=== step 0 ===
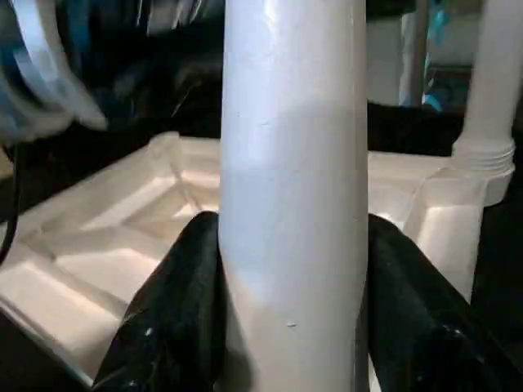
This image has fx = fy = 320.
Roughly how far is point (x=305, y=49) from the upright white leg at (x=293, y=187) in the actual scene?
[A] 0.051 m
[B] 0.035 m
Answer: [B]
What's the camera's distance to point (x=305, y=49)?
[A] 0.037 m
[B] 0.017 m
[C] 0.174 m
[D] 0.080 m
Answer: [D]
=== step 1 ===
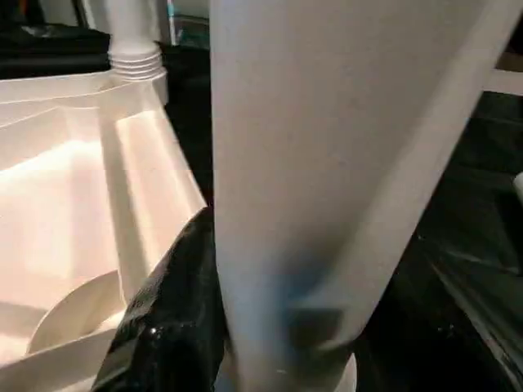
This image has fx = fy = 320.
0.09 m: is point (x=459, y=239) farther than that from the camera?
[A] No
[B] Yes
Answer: [B]
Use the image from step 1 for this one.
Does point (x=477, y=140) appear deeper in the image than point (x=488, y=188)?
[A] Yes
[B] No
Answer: [A]
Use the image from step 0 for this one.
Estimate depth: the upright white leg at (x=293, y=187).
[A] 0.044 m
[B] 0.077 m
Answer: [B]
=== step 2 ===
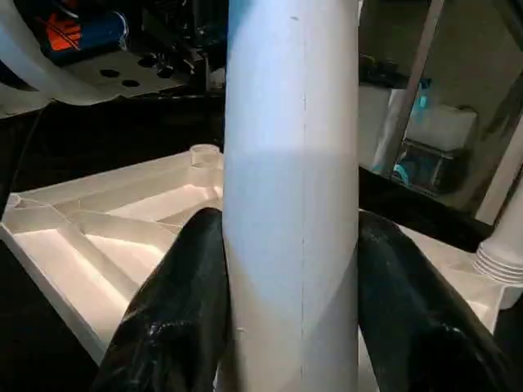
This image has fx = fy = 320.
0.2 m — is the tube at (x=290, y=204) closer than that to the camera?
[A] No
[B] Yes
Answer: [B]
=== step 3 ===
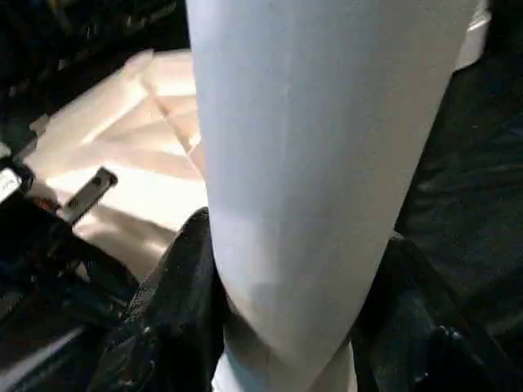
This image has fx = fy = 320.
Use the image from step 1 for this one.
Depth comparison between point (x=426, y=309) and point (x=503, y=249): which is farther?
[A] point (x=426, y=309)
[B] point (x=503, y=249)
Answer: [B]
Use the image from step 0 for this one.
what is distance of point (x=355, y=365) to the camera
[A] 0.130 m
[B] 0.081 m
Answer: [B]
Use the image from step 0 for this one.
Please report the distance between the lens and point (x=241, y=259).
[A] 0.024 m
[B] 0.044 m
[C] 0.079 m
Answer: [C]
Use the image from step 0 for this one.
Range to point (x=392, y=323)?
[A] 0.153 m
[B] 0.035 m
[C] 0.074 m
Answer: [C]
